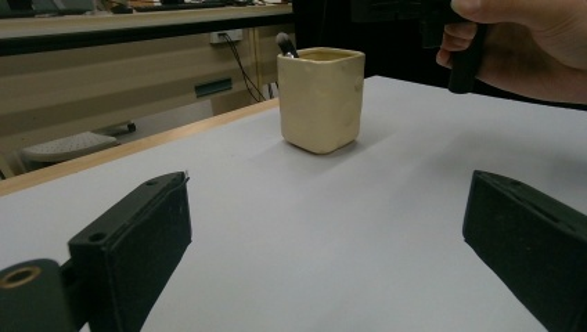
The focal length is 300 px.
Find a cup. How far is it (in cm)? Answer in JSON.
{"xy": [320, 78], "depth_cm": 30.8}
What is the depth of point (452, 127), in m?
0.418
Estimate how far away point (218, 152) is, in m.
0.378
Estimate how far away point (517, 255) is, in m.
0.076
